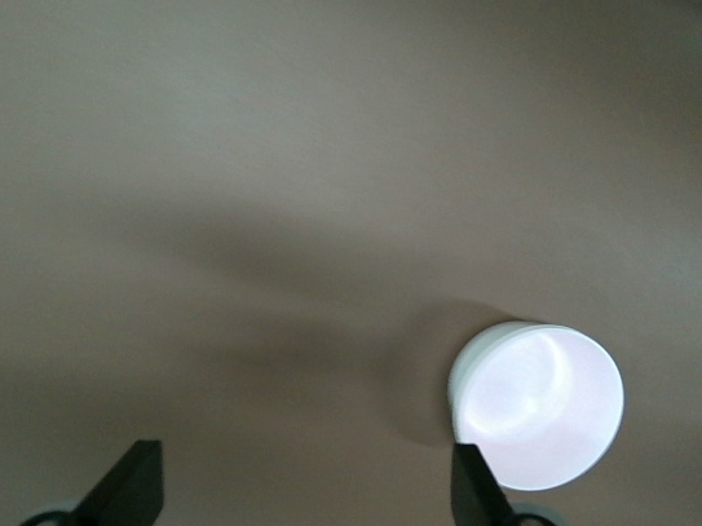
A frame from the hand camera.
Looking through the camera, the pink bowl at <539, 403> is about 38.6 cm away.
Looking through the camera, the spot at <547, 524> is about 10.5 cm away.
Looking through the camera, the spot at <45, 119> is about 29.7 cm away.
